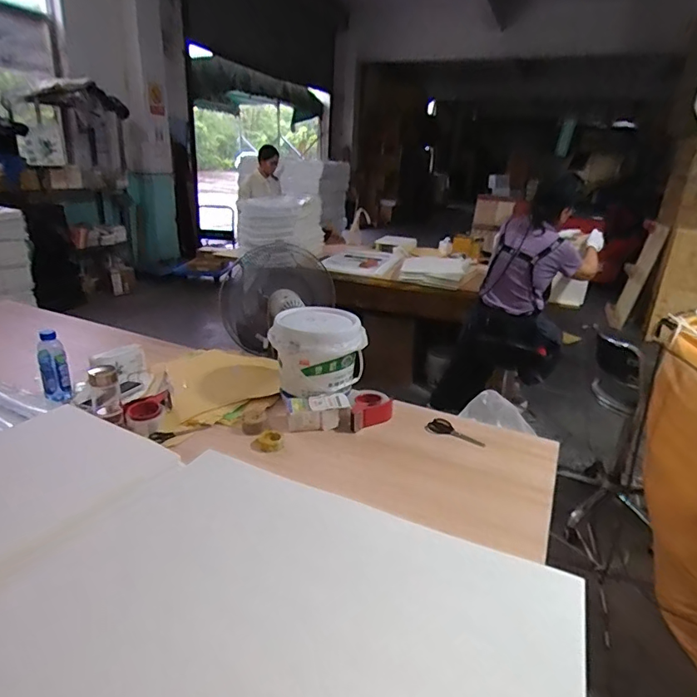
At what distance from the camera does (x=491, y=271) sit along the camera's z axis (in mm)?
2278

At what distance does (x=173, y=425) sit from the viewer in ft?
4.23

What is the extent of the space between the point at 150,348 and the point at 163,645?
1359 millimetres

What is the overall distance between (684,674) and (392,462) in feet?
3.90

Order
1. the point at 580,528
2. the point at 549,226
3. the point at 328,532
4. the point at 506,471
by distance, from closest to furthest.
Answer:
the point at 328,532, the point at 506,471, the point at 580,528, the point at 549,226

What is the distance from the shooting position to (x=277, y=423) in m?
1.35

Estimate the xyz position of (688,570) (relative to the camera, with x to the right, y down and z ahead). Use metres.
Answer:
(1.042, 0.682, 1.462)

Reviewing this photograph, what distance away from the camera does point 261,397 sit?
1410 millimetres

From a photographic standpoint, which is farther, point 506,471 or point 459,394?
point 459,394

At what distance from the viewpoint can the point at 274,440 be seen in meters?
1.22

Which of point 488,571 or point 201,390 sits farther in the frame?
point 201,390

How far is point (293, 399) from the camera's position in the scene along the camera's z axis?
1321 mm

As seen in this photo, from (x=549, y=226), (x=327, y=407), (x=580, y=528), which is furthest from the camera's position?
(x=549, y=226)

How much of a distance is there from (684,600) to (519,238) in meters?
1.50

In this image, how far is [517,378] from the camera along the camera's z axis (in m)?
2.50

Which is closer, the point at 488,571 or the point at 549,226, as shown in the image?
the point at 488,571

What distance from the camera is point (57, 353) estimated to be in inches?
52.94

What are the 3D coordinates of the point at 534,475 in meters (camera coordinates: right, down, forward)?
(0.448, 0.306, 1.150)

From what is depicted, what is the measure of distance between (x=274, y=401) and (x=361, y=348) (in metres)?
0.30

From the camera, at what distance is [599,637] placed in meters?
1.55

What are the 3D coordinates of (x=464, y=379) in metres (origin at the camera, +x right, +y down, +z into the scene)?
(0.626, 0.168, 2.572)

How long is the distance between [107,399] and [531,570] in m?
1.24

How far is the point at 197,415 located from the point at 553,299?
2.01m
